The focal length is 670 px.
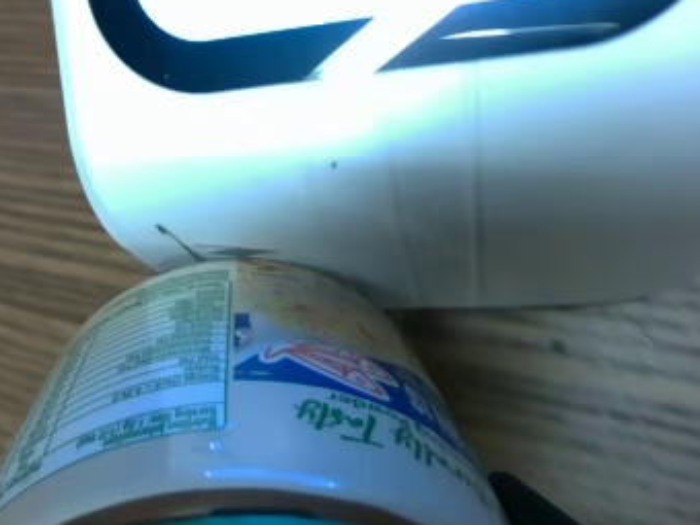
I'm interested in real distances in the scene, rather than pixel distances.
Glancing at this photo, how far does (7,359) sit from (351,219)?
0.335ft

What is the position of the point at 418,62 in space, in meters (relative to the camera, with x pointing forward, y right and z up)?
(0.088, 0.008, 0.026)

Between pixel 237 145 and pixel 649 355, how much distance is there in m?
0.09

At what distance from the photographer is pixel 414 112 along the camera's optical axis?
0.297 ft

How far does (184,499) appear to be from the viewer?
6.1cm

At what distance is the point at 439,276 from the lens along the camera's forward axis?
4.31 inches

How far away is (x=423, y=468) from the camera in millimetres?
73

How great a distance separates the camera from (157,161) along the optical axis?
94 mm

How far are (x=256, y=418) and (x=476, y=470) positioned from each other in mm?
30

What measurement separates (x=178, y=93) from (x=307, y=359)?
4.1 cm

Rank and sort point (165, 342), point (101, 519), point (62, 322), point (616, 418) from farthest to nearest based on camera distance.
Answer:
point (62, 322)
point (616, 418)
point (165, 342)
point (101, 519)

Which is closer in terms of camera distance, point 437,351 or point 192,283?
point 192,283

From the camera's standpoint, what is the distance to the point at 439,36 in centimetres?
8.7

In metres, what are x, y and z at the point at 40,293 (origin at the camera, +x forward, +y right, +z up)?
(0.153, -0.075, -0.008)

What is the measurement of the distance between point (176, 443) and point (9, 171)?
0.12 metres

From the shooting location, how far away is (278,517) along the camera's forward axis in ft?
0.20

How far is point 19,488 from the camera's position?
0.217 feet

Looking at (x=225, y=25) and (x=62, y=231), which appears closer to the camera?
(x=225, y=25)

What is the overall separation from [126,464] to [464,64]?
0.06 m

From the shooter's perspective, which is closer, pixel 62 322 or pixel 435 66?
pixel 435 66

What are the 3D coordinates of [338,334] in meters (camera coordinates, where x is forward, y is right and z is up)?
(0.089, -0.002, -0.009)

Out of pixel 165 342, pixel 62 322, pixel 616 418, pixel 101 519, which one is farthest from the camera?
pixel 62 322

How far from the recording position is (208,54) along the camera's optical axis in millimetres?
88
